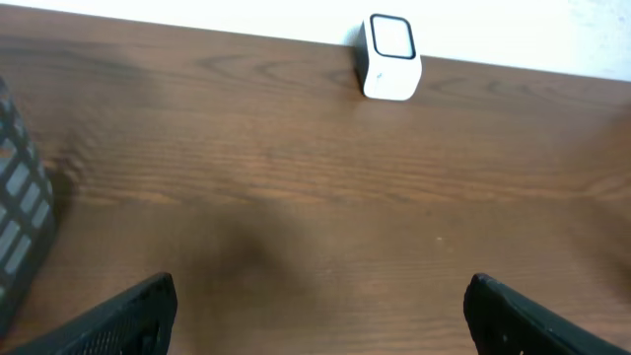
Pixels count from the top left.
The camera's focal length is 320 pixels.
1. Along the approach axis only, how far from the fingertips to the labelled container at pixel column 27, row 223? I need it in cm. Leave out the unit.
12.4
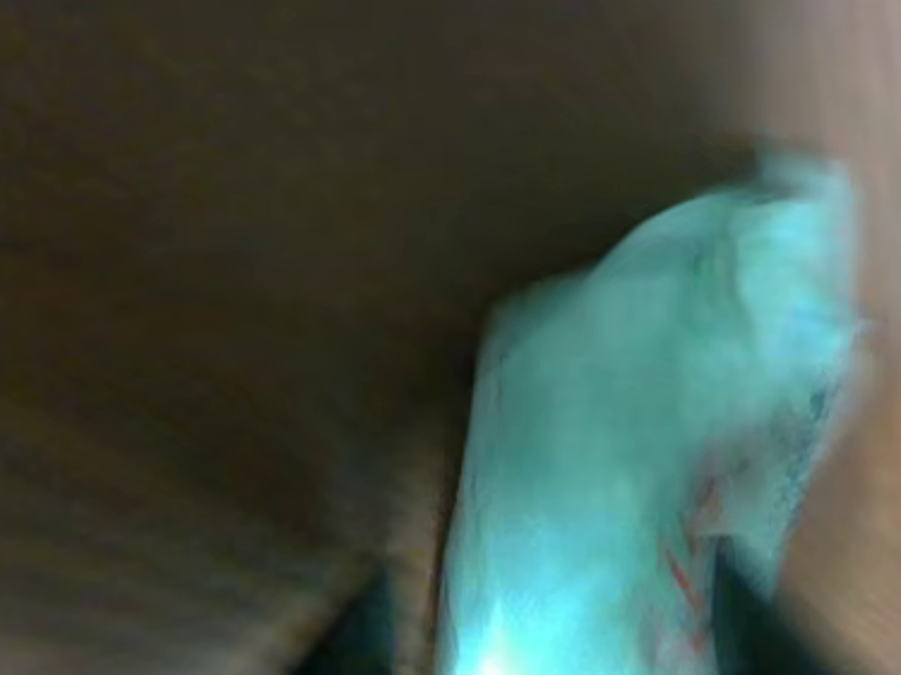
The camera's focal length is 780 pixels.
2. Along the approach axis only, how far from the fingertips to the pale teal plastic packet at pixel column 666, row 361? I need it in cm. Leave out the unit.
2.6
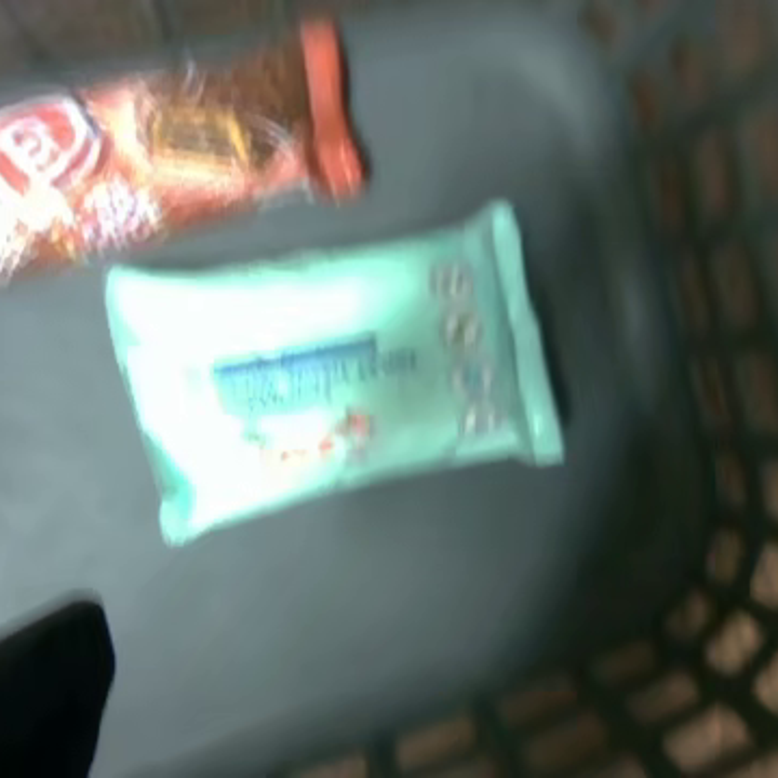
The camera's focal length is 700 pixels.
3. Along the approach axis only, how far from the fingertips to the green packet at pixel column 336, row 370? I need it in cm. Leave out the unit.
12.6
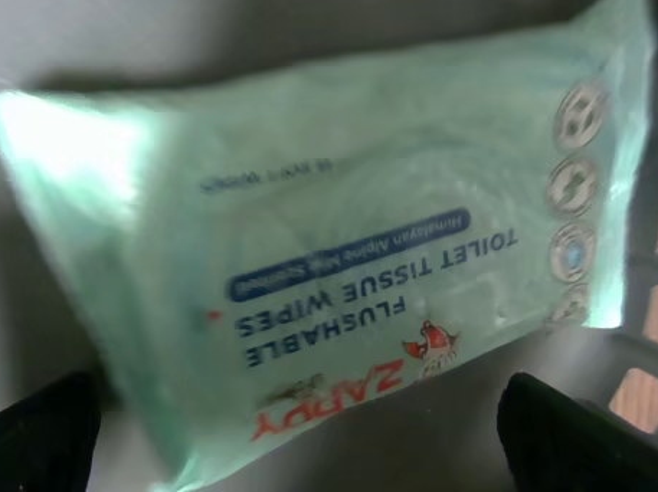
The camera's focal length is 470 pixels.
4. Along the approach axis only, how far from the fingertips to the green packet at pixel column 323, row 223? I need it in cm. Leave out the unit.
1.0
